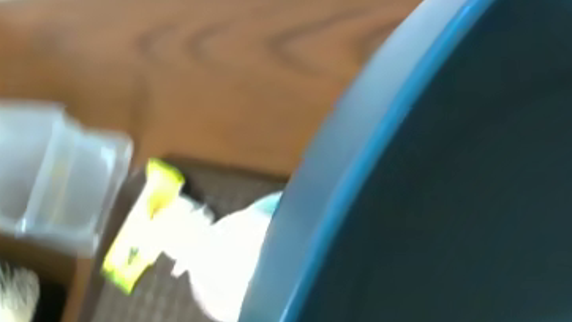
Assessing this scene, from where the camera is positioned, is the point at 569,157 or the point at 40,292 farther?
the point at 40,292

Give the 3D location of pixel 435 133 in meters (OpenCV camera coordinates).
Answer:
(0.032, -0.006, 0.117)

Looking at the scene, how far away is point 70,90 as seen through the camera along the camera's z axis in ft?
2.205

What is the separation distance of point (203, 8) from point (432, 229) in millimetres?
532

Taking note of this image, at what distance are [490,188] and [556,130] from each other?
0.021 meters

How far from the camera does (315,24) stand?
0.521m

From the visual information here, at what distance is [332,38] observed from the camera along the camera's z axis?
0.507 metres

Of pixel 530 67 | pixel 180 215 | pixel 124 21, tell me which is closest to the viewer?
pixel 530 67

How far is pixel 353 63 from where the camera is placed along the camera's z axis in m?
0.486

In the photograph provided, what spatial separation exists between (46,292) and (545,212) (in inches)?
21.72

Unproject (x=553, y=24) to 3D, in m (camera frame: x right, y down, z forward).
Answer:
(0.056, -0.029, 0.117)

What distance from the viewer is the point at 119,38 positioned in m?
0.660

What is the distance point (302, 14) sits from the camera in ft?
1.751

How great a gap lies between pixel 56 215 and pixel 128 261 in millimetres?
88

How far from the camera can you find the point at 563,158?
0.135 meters

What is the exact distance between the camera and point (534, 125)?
129 millimetres

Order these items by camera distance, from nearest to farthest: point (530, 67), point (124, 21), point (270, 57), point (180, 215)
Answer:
1. point (530, 67)
2. point (180, 215)
3. point (270, 57)
4. point (124, 21)

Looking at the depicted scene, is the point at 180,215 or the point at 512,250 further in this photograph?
the point at 180,215

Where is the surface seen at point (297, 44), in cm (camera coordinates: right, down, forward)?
(1.0, -11.5, 52.3)

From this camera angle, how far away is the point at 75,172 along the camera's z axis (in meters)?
0.513

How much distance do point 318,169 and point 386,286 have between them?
0.209 ft

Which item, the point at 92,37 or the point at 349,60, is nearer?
the point at 349,60

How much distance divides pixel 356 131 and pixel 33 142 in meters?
0.682
